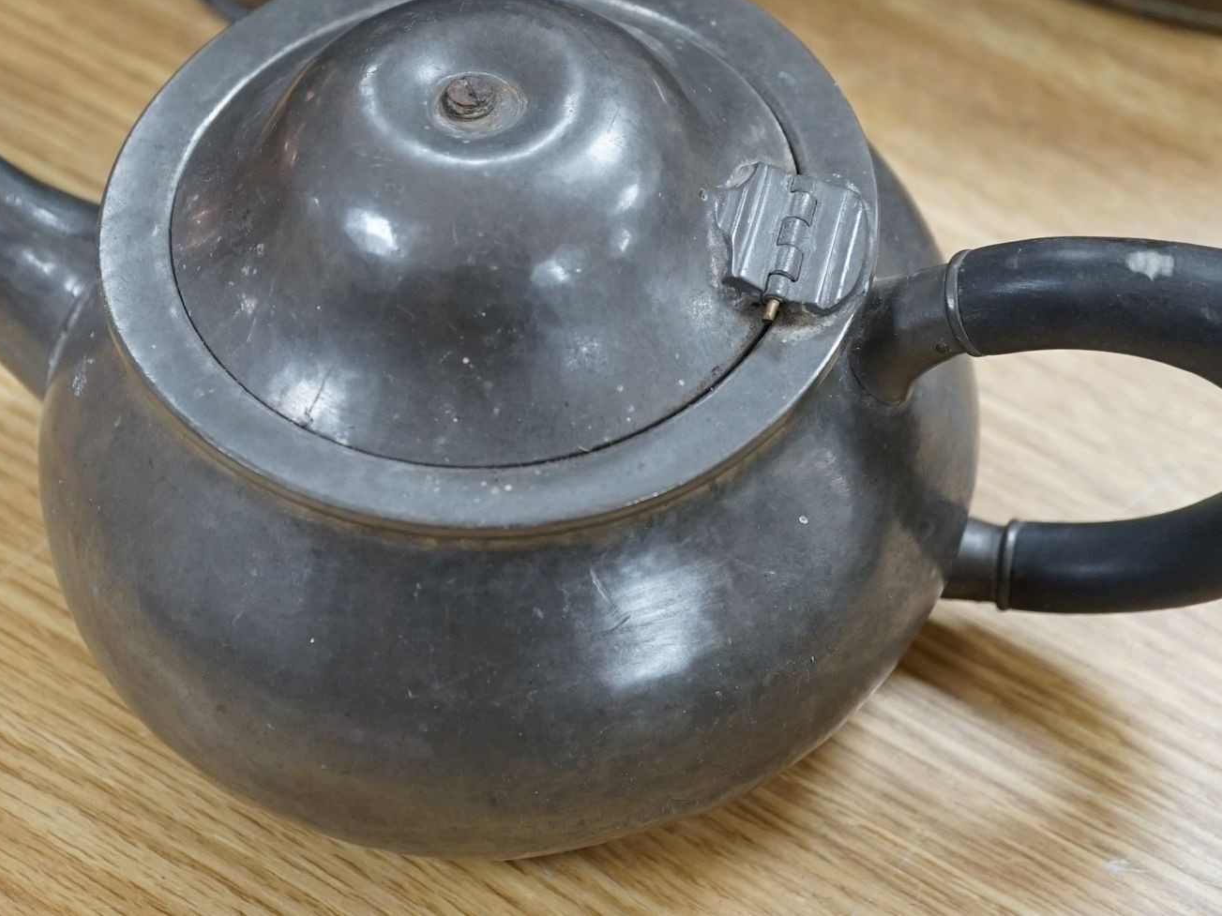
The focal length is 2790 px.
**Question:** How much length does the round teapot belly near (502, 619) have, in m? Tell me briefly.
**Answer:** 0.131 metres or so.

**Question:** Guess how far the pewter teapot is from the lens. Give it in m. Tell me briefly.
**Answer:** 0.428 metres.

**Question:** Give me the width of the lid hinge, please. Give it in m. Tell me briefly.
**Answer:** 0.027 metres or so.

